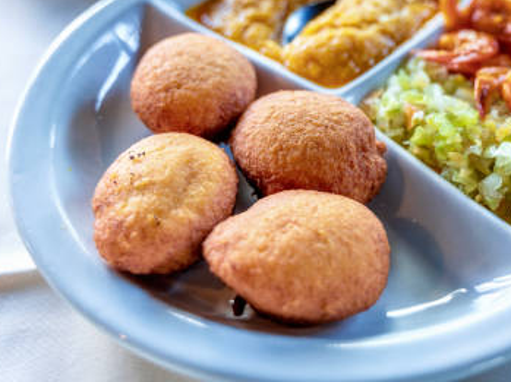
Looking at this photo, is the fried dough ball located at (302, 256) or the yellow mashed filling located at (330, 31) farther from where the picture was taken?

yellow mashed filling

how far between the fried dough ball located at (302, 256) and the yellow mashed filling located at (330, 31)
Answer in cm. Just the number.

15.3

